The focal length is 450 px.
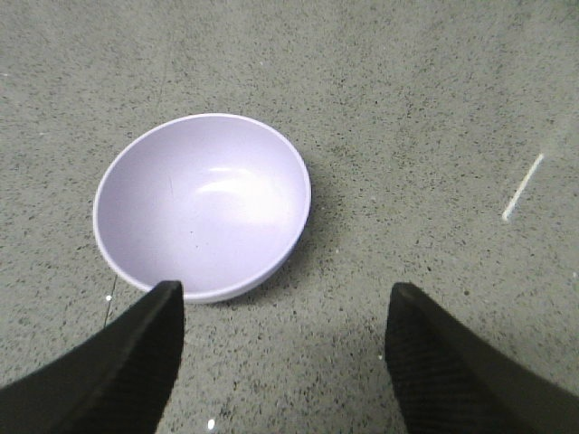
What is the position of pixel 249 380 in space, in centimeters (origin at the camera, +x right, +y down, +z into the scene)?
(-2.4, 10.7, 27.3)

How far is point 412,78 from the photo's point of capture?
0.407 metres

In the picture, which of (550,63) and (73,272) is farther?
(550,63)

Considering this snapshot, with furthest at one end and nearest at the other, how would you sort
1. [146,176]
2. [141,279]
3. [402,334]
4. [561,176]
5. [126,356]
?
[561,176]
[146,176]
[141,279]
[402,334]
[126,356]

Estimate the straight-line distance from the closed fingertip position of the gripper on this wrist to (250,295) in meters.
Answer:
0.184

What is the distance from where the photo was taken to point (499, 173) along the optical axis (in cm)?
34.7

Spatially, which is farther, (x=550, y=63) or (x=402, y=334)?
(x=550, y=63)

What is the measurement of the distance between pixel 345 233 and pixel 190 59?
0.781ft

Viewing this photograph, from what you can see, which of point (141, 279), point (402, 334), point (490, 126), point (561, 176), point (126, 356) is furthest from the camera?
point (490, 126)

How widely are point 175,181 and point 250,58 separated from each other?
0.553 feet

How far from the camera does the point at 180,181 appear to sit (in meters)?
0.326

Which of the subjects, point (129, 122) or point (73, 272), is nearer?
point (73, 272)

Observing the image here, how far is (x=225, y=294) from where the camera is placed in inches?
9.65

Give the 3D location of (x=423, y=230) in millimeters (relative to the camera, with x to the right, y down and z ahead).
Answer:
(96, 20, 323)

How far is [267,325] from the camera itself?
289 millimetres

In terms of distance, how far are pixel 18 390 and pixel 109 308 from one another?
0.249 m

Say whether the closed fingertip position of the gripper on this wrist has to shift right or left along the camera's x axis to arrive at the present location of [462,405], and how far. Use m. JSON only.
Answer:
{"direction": "right", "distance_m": 0.029}

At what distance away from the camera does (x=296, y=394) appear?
267 mm

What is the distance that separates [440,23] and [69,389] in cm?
46.9

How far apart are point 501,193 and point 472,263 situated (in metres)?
0.065

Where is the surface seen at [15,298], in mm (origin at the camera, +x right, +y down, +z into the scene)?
(-185, 65, 308)

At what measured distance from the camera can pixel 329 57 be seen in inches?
16.86

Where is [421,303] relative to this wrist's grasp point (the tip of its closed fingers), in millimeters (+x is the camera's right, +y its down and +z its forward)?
(30, -7, -17)

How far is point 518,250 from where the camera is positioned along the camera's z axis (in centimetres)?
31.1

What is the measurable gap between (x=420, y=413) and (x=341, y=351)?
7.41 inches

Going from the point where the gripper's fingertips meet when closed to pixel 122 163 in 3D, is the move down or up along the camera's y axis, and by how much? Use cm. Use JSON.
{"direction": "up", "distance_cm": 5.6}

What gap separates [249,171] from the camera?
1.071 ft
